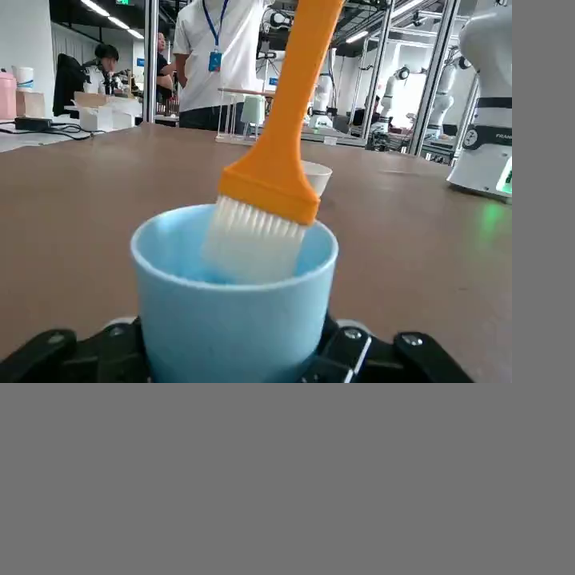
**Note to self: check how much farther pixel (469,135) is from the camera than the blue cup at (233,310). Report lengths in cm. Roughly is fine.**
62 centimetres more distance.

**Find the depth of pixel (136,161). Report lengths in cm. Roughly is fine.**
61 centimetres from the camera.

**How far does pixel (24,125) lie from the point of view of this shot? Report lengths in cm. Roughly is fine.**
87 centimetres.

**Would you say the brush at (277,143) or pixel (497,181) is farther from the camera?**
Pixel (497,181) is deeper.

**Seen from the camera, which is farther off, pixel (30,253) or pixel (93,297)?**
Pixel (30,253) is the farther one.

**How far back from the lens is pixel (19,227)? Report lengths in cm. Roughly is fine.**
28 centimetres.

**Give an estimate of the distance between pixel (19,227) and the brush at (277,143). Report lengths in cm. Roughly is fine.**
~29 centimetres

